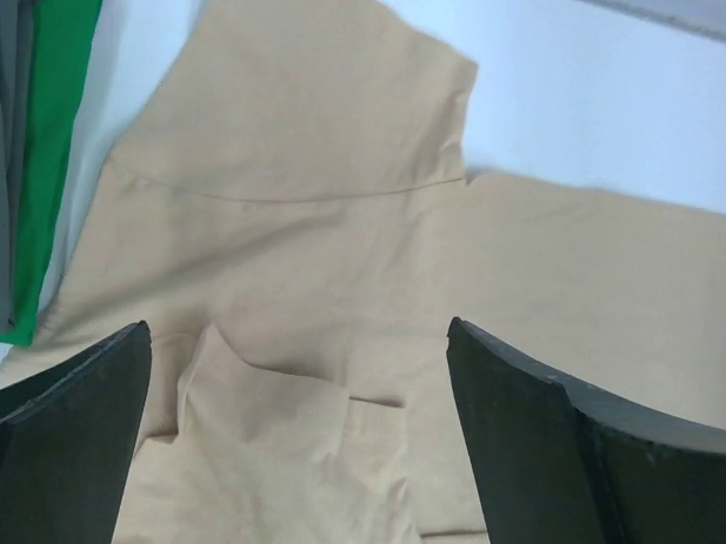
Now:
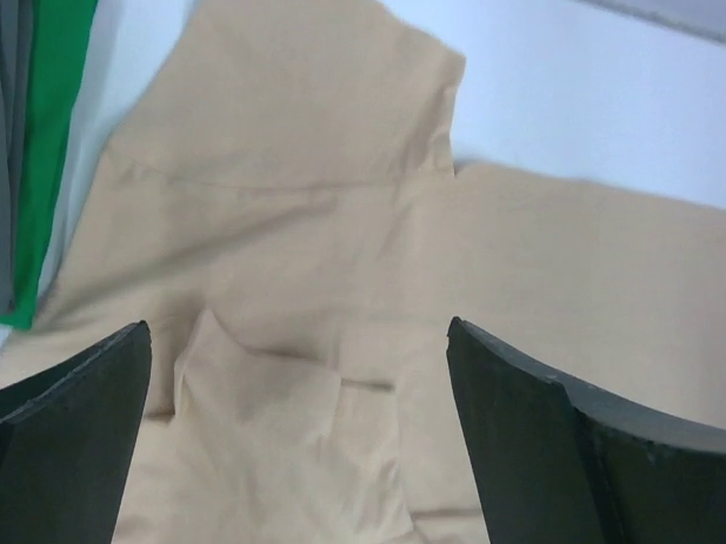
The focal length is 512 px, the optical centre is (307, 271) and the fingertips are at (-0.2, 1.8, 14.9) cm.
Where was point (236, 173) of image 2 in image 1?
[241, 184]
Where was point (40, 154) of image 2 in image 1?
[40, 167]
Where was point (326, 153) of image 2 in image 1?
[334, 163]
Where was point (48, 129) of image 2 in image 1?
[49, 142]
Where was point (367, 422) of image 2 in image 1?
[376, 440]
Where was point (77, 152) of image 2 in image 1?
[78, 166]
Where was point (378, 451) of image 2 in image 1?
[387, 470]
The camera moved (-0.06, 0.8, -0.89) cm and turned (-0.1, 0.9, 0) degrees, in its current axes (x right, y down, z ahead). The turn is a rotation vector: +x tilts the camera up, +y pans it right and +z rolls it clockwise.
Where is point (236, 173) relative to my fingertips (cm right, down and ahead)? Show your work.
Match in image 1: (241, 184)
Lens distortion: small
With the camera's turn undone = (241, 184) rotated by (0.1, -0.9, 0) degrees = (233, 183)
Parallax in y = 183 − 173 = 10 px
Pixels from centre = 183 − 271 = -88 px
Depth = (focal length × move down − pixels from centre × move ahead) ÷ parallax = (512 × 0.8 − (-88) × (-0.89)) ÷ 10 = (409.6 − 78.32) ÷ 10 = 331.28 ÷ 10 = 33.1 cm
Right of the camera = (x − centre x) × depth ÷ focal length = (236 − 307) × 33.1 ÷ 512 = -4.6 cm
Down from the camera = (y − centre y) × depth ÷ focal length = (173 − 271) × 33.1 ÷ 512 = -6.3 cm
From the fingertips = (right, down, depth) − fingertips = (-4.6, -6.3, 33.1) − (-0.2, 1.8, 14.9) = (-4.4, -8.1, 18.2) cm
If I closed now, would that point be between the fingertips? no
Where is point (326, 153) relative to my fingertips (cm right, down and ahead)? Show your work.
Match in image 1: (334, 163)
Lens distortion: small
With the camera's turn undone = (334, 163) rotated by (0.1, -0.9, 0) degrees = (326, 162)
Parallax in y = 162 − 153 = 9 px, too small to triangulate
Estimated depth ≈ 34.4 cm
Right of the camera = (x − centre x) × depth ÷ focal length = (326 − 307) × 34.4 ÷ 512 = 1.3 cm
Down from the camera = (y − centre y) × depth ÷ focal length = (153 − 271) × 34.4 ÷ 512 = -7.9 cm
From the fingertips = (right, down, depth) − fingertips = (1.3, -7.9, 34.4) − (-0.2, 1.8, 14.9) = (1.5, -9.7, 19.5) cm
If I closed now, would that point be between the fingertips? no
